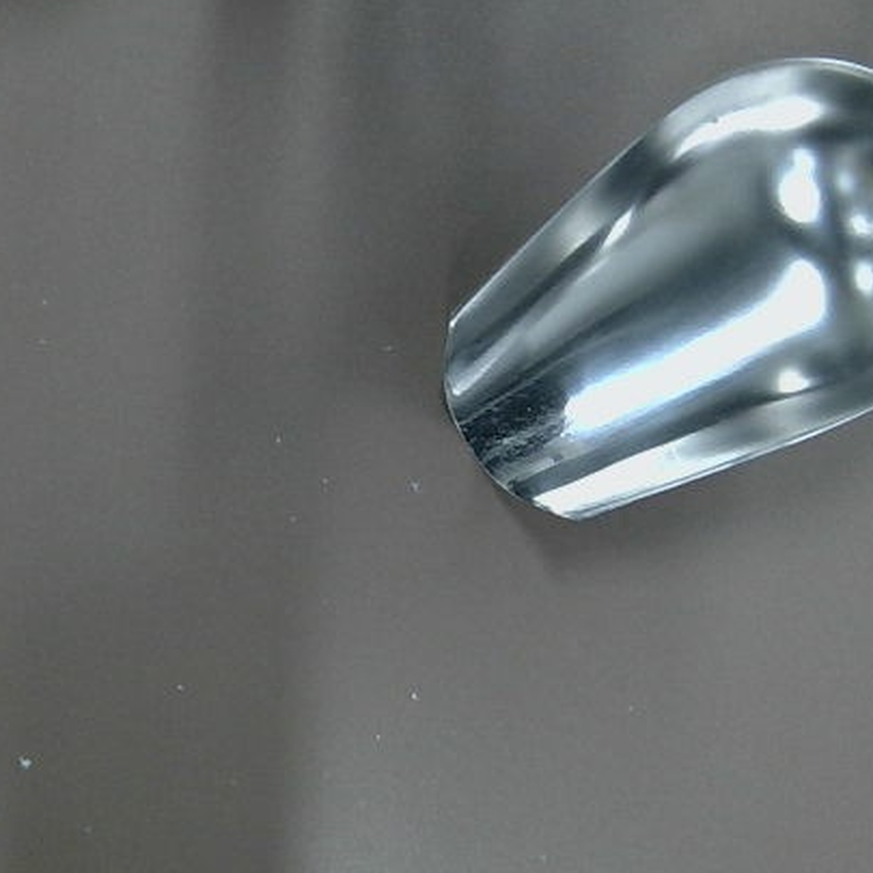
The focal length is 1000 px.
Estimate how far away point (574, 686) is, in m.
0.30
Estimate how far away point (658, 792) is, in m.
0.30
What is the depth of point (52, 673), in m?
0.30
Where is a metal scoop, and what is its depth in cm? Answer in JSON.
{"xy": [768, 266], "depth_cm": 28.0}
